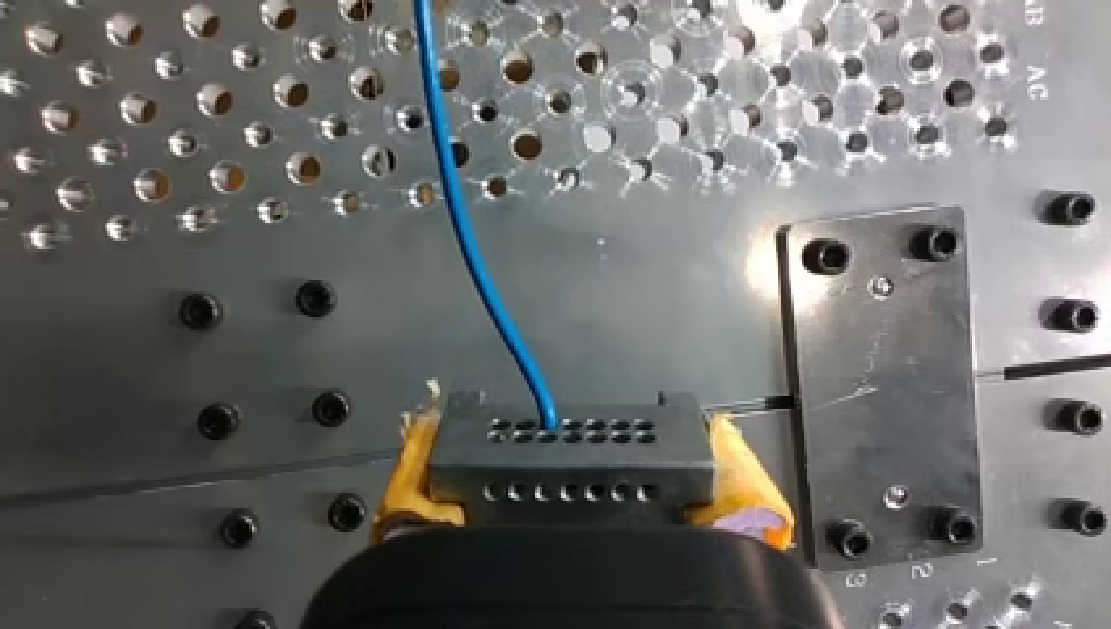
For my lab report, what is the width of the bolted black plate at (876, 318)? Give it in cm. Leave out the unit.
=> 4.9
Determine the length of the bolted black plate at (876, 318). Give it in cm. Leave out the unit.
=> 9.9
Give me the depth of the bolted black plate at (876, 318). Give it in cm. Leave out the unit.
=> 22.0
